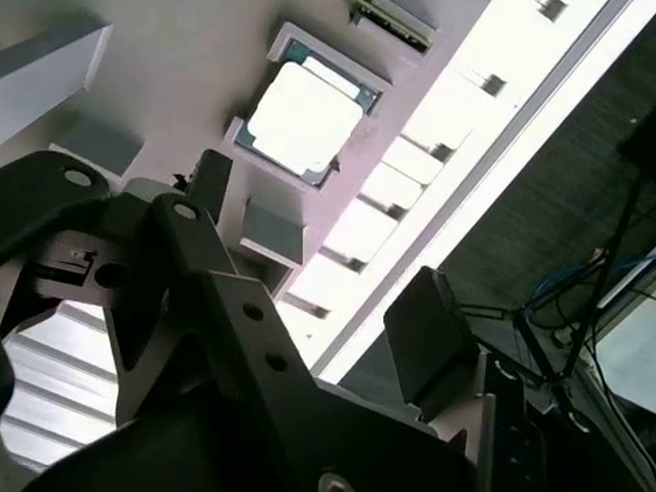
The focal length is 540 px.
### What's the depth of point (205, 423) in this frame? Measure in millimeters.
71 mm

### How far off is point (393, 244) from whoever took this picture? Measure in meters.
0.313 m

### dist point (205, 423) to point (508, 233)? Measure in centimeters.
127.9 cm

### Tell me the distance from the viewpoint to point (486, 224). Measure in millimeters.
1260 mm

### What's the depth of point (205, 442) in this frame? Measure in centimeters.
6.8 cm

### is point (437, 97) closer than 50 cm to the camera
Yep

